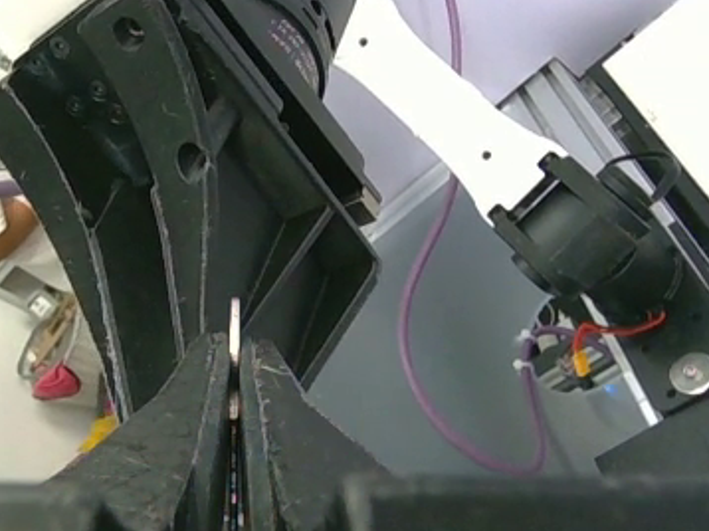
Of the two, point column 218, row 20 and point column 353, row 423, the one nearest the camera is point column 218, row 20.
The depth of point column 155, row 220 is 0.207 meters.
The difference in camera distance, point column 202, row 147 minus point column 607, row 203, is -0.326 meters.
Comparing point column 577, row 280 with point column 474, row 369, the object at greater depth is point column 474, row 369.
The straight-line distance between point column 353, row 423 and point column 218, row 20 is 0.612 meters.
